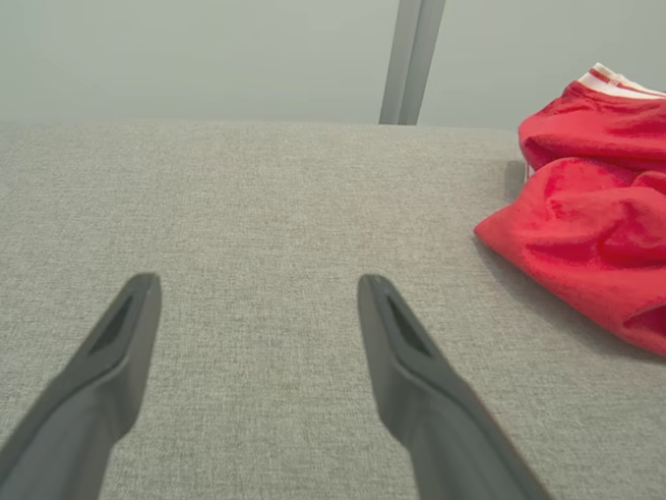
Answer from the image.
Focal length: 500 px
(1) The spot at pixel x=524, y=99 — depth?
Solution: The depth is 86.0 cm.
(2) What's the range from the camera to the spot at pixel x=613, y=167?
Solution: The depth is 31.3 cm.
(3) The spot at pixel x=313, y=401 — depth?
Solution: Approximately 21.0 cm.
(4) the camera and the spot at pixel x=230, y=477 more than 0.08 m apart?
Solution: yes
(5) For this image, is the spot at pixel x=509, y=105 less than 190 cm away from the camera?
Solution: yes
